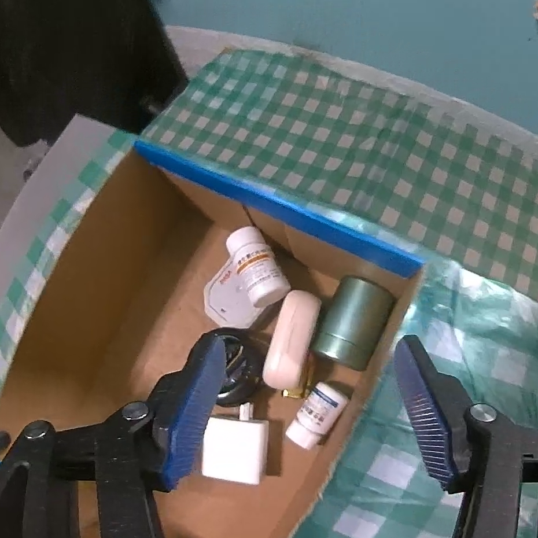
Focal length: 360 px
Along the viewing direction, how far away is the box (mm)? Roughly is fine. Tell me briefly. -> In camera coordinates, the box has a depth of 293 millimeters.
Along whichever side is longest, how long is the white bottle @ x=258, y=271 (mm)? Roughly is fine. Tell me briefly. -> At full length, the white bottle @ x=258, y=271 measures close to 62 millimeters.
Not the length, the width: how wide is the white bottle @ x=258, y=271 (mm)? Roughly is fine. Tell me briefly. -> Width-wise, the white bottle @ x=258, y=271 comes in at 30 millimeters.
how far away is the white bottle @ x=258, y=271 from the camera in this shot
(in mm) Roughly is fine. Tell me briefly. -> In this image, the depth of the white bottle @ x=258, y=271 is roughly 255 millimeters.
